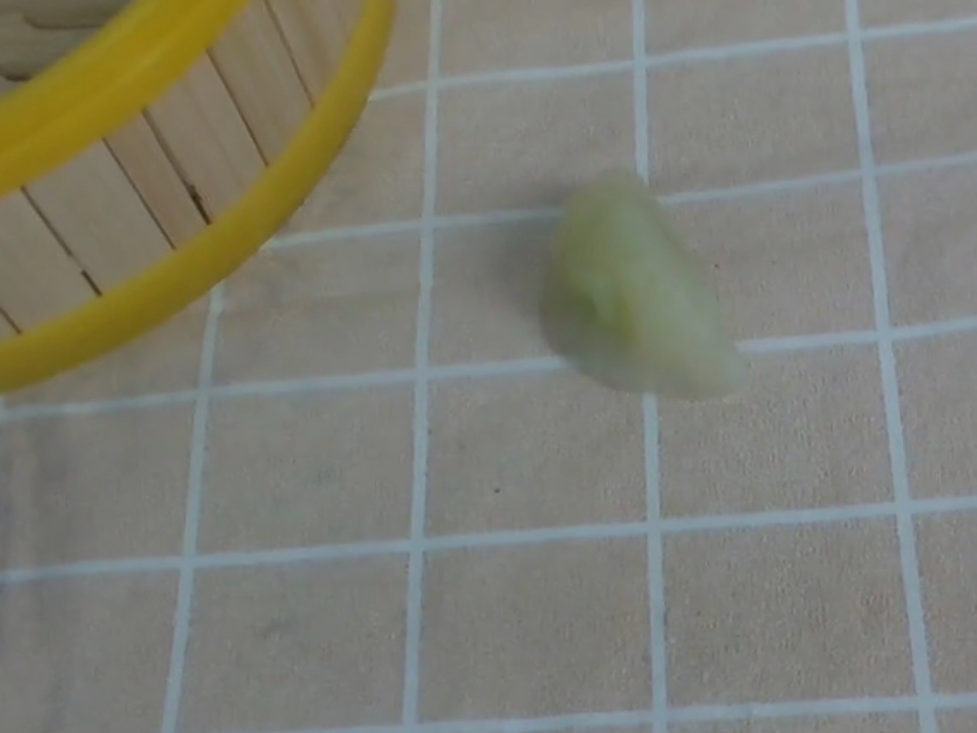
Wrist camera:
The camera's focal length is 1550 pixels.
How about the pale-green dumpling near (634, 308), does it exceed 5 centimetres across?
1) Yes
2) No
2
